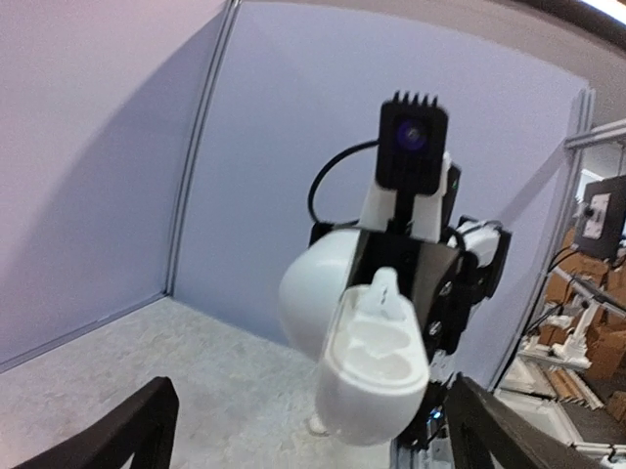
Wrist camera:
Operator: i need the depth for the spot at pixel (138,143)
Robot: Approx. 0.709 m
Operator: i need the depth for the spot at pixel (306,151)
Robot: Approx. 0.850 m
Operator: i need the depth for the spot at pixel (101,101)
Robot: Approx. 0.557 m
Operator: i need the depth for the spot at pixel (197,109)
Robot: Approx. 0.896 m
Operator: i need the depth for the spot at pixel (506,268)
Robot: Approx. 0.748 m
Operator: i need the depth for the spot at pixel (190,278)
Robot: Approx. 0.988 m
